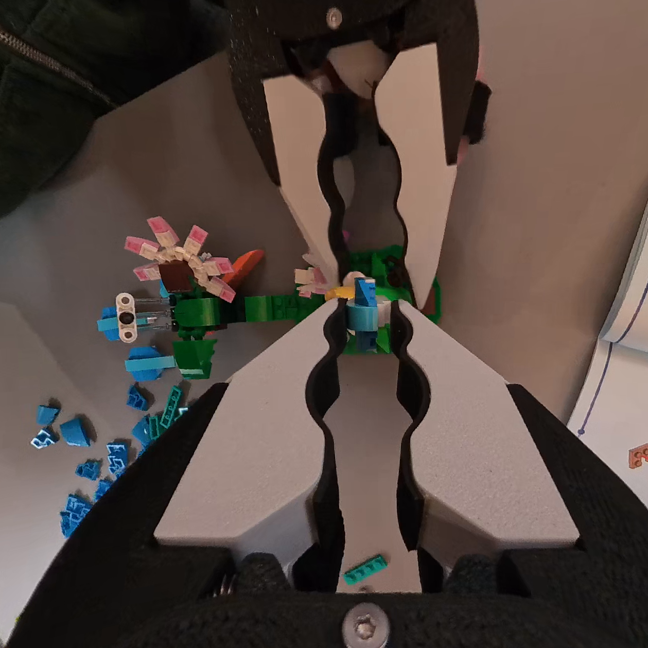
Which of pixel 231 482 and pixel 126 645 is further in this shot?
pixel 231 482

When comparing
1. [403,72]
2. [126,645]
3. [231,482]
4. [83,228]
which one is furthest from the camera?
[83,228]

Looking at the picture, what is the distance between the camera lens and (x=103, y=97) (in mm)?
320

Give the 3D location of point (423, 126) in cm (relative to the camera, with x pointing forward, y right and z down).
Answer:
(15.5, 3.9, -7.4)

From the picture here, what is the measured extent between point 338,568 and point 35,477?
0.904 feet

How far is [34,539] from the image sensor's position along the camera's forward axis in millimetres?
386

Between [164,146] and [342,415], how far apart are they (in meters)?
0.22

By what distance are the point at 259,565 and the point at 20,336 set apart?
39.3 centimetres

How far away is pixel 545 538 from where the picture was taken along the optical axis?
0.193 feet

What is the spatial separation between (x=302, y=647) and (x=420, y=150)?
158 mm

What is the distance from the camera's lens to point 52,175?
34.1cm

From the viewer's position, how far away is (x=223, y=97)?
0.948 ft

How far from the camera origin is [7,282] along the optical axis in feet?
1.23

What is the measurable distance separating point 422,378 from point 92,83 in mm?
328

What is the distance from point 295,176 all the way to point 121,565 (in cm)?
15.8

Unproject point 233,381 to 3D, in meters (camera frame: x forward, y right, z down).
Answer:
(0.100, -0.020, 0.014)

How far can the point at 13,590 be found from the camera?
400 mm

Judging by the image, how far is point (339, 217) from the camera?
19.5cm

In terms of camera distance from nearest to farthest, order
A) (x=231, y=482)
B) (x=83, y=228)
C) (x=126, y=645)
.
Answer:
(x=126, y=645) → (x=231, y=482) → (x=83, y=228)

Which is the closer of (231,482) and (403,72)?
(231,482)

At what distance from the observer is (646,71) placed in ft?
0.65

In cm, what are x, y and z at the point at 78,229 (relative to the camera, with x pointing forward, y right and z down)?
(34.3, -18.2, -7.1)
